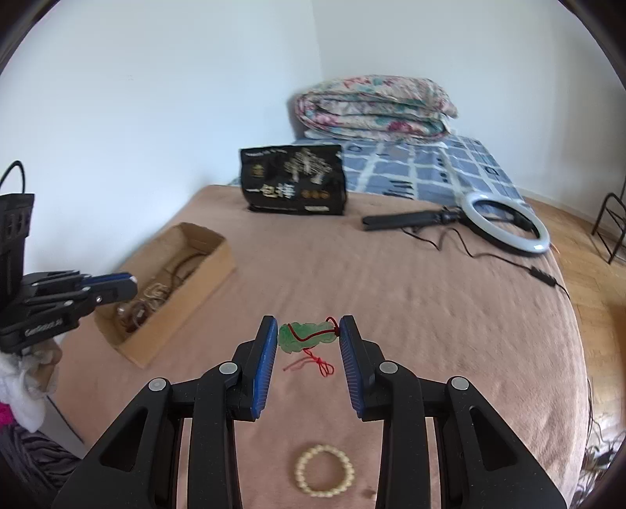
what's the real distance point (x=291, y=129) to point (x=457, y=172)
A. 31.8 inches
B. 65.1 inches
=> A. 31.8 inches
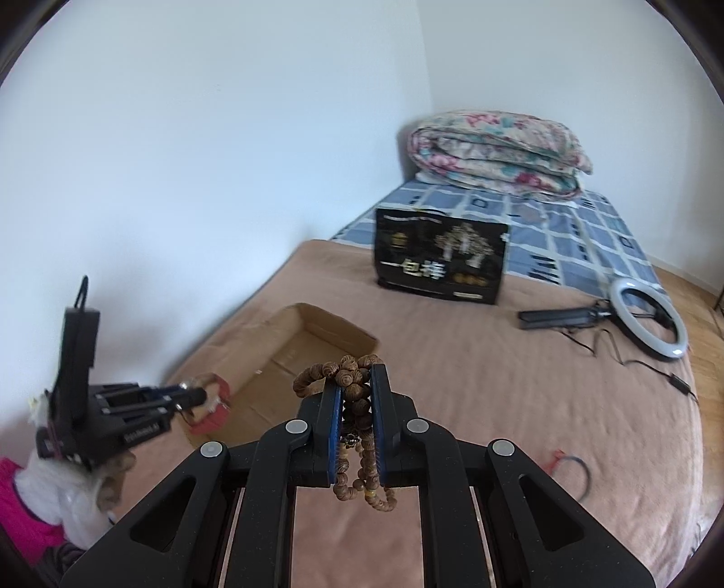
what's the real distance point (x=539, y=413) to point (x=440, y=215)
A. 13.2 inches
B. 3.0 inches
C. 27.6 inches
D. 6.3 inches
=> A. 13.2 inches
